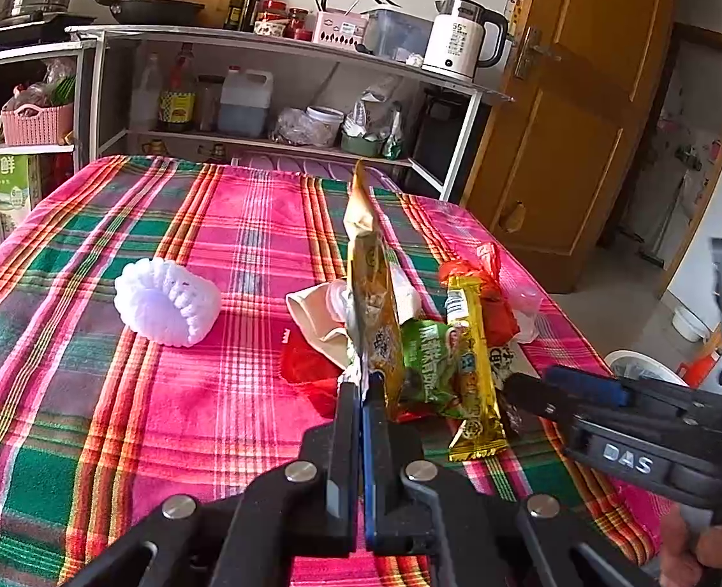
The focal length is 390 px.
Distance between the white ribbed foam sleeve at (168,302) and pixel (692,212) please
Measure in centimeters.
I get 407.9 centimeters.
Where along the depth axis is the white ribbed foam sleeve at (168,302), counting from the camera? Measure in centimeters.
Roughly 21.3 centimeters from the viewpoint.
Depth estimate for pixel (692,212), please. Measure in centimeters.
The camera is 262.7 centimeters from pixel (692,212).
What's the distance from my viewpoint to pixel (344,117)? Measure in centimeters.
It's about 125.3 centimeters away.
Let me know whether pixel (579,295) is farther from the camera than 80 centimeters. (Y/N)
Y.
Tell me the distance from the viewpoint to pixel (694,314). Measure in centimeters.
Somewhere near 185.6 centimeters.
